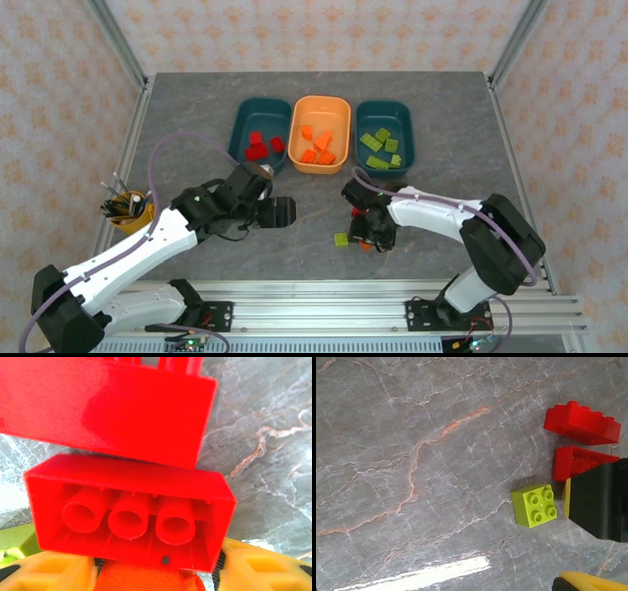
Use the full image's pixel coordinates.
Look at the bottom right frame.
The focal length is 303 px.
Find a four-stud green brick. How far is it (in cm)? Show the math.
Pixel: (534, 506)
Edges: (514, 510), (554, 502)
Size in pixels = √((554 − 514)² + (510 − 502)²) = 41 px
Actual size ≈ 3.7 cm
Depth = focal length × actual size / size in pixels = 303 × 3.7 / 41 = 27.3 cm
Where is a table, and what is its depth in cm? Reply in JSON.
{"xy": [342, 403], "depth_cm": 22.4}
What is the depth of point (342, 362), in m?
0.224
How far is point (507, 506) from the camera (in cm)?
27.6
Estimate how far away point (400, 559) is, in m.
0.241
